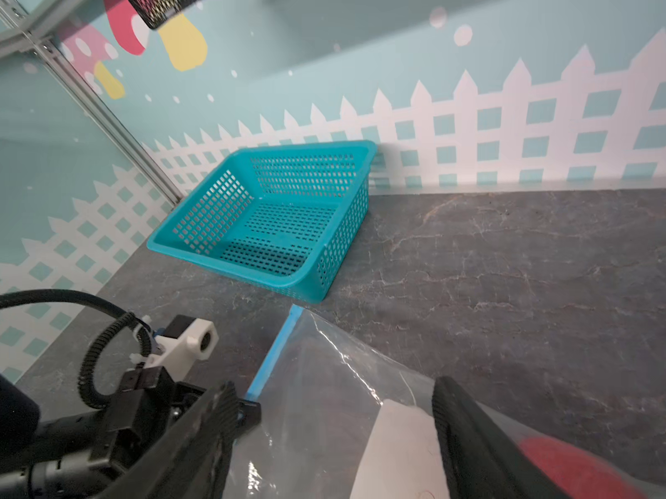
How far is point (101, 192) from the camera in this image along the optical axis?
70.5 centimetres

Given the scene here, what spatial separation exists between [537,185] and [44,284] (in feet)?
3.251

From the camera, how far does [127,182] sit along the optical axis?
2.481 ft

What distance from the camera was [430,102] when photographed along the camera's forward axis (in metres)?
0.404

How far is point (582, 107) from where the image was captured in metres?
0.342

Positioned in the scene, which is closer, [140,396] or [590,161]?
[140,396]

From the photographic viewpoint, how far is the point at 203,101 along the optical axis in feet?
1.845

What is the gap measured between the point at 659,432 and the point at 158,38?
0.800 metres

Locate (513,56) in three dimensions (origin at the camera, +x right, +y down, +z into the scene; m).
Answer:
(0.220, -0.220, 0.330)

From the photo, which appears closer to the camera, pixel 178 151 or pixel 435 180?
pixel 435 180

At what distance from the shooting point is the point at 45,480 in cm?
19.2

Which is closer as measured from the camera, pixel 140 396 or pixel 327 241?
pixel 140 396

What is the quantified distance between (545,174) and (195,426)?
519 mm

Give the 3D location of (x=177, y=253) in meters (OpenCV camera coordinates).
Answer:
(-0.234, 0.005, 0.424)

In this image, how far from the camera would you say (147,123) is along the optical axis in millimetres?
677

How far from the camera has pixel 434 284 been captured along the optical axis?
0.362m

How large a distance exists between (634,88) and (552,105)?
7.4 centimetres

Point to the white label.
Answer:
(400, 449)
